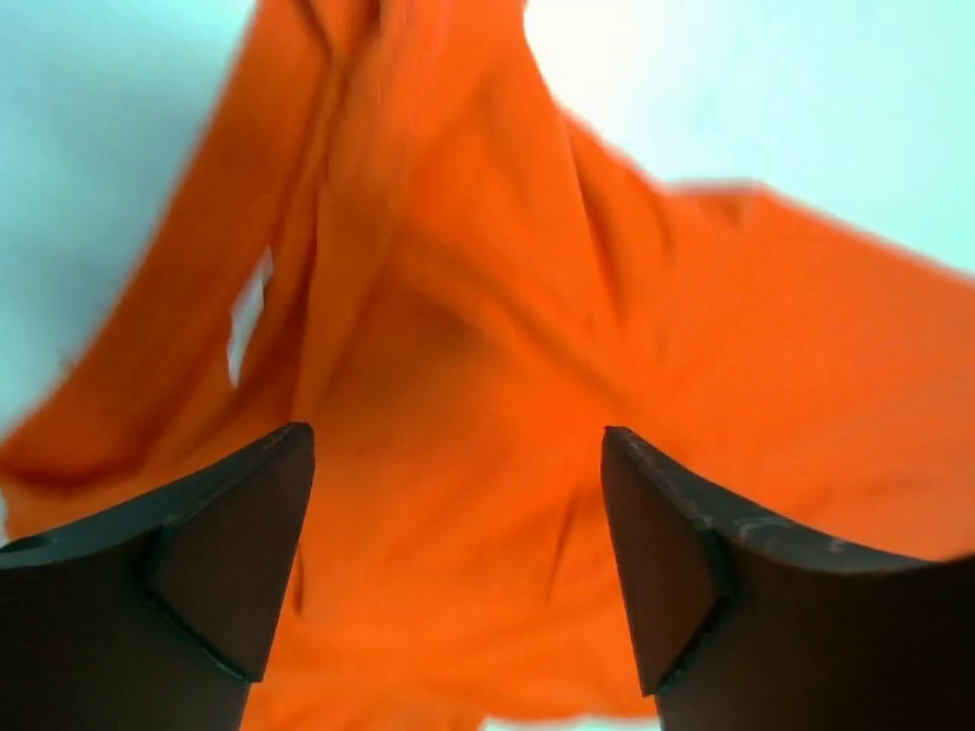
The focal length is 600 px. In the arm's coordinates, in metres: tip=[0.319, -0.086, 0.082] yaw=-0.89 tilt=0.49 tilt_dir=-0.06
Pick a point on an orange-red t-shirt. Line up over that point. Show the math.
Orange-red t-shirt: at (489, 296)
Going straight down, the gripper lands at: (396, 328)
Error right in the image ~ 0.032 m
Error up in the image ~ 0.008 m
Image right, in the arm's axes = (cos(yaw), sin(yaw)) = (cos(-0.89), sin(-0.89)) = (0.629, -0.777)
Image up, in the arm's axes = (-sin(yaw), cos(yaw)) = (0.777, 0.629)
Move = error right * image right + error up * image up = 0.032 * (0.629, -0.777) + 0.008 * (0.777, 0.629) = (0.026, -0.020) m
Goal = tip + move = (0.319, -0.086) + (0.026, -0.020) = (0.345, -0.106) m
Distance to move = sqrt(0.026**2 + (-0.020)**2) = 0.033 m
Lined up before moving (within 0.02 m)? 0.033 >= 0.02, so no
